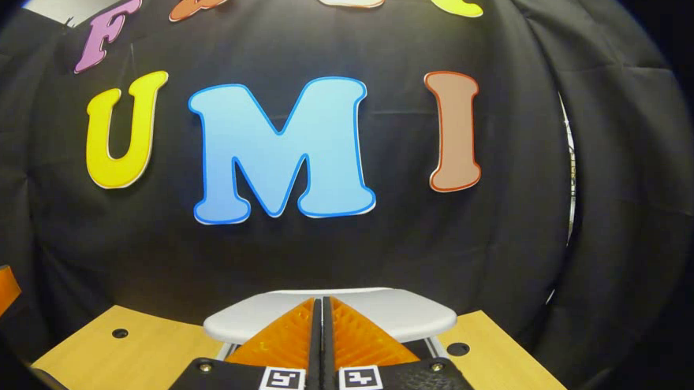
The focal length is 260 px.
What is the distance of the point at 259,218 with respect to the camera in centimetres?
45.8

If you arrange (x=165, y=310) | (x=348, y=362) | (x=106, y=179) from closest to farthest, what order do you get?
1. (x=348, y=362)
2. (x=106, y=179)
3. (x=165, y=310)

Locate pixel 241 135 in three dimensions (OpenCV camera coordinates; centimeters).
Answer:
(-19.1, -12.4, 42.3)

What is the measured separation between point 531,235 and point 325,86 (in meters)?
0.64

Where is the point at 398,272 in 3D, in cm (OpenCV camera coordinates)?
(11.9, 19.6, 53.6)

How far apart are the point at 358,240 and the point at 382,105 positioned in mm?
310

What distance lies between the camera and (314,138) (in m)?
0.44

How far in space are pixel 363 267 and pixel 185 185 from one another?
1.369 feet

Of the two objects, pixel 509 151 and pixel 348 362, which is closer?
pixel 348 362

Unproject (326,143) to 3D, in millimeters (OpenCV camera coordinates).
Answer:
(-35, -107, 447)

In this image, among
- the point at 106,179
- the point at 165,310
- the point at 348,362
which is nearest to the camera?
the point at 348,362

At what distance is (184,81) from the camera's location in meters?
0.41

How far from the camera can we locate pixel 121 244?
1.403 feet

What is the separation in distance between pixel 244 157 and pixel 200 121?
0.432ft

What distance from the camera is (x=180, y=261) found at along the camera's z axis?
1.498 feet

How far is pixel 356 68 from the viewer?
1.485 feet

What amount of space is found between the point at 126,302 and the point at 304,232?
632 mm

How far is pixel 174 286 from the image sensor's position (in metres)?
0.47

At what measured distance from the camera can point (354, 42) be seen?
0.45 m

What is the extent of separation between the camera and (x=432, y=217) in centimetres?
52.7

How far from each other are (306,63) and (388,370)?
531 millimetres

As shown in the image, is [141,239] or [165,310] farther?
[165,310]
